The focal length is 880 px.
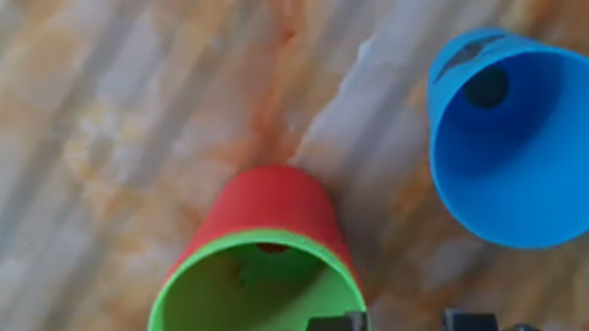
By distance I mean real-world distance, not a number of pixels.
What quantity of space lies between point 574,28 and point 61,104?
0.227 meters

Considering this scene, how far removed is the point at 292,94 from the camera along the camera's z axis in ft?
1.285

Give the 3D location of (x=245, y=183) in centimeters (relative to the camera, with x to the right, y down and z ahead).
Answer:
(-2.0, 0.8, 37.9)

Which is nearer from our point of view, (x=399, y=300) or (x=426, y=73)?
(x=426, y=73)

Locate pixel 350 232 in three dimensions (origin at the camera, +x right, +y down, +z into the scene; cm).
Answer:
(2.6, 3.1, 41.4)

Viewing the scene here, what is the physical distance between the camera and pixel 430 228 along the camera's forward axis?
1.353 feet

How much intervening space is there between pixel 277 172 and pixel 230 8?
7.4 cm

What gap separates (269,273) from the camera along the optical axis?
0.407 metres

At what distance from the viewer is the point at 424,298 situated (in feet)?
1.393

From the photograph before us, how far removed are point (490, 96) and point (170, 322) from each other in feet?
0.551

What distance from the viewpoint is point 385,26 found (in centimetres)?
38.0

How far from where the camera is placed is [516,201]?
341 millimetres

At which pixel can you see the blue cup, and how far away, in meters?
(535, 143), 0.375 meters

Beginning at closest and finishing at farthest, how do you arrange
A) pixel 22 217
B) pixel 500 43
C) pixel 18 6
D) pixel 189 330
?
1. pixel 500 43
2. pixel 189 330
3. pixel 18 6
4. pixel 22 217

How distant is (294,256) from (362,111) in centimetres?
7.3

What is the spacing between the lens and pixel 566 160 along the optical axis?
346 millimetres

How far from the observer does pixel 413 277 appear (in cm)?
42.1
